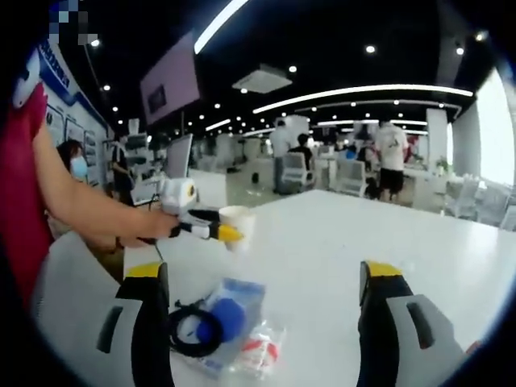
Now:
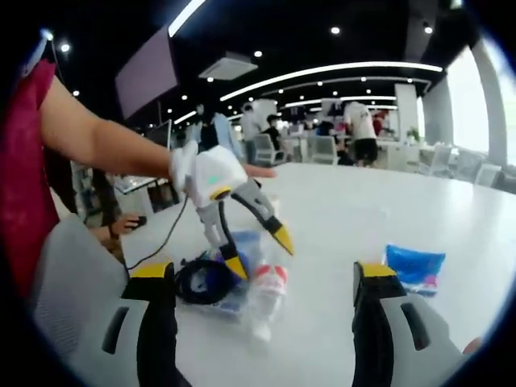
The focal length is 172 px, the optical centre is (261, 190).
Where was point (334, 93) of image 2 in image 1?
[367, 114]
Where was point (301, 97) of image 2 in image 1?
[334, 116]
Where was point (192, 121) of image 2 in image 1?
[224, 129]
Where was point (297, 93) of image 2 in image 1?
[330, 112]
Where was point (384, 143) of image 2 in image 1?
[413, 172]
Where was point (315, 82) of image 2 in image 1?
[348, 102]
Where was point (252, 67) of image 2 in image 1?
[287, 82]
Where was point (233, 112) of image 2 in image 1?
[265, 125]
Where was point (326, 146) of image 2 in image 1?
[356, 171]
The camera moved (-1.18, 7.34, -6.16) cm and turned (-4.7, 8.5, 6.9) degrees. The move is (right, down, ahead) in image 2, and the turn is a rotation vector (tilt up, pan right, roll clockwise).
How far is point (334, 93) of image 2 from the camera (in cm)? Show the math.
Match in image 1: (367, 114)
Lens distortion: too large to triangulate
Depth by eye ≈ 466.2 cm
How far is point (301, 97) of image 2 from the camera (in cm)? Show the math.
Match in image 1: (334, 116)
Lens distortion: too large to triangulate
Depth by eye ≈ 506.6 cm
